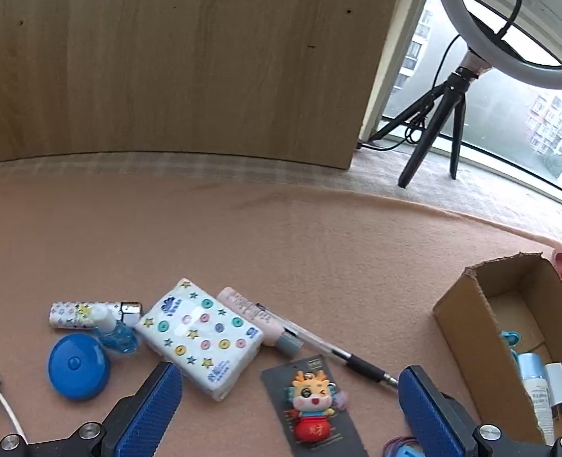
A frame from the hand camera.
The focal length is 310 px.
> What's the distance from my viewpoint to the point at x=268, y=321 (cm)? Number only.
22.2
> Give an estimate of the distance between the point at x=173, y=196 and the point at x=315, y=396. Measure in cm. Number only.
24.4
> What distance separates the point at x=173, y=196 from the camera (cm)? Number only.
32.4
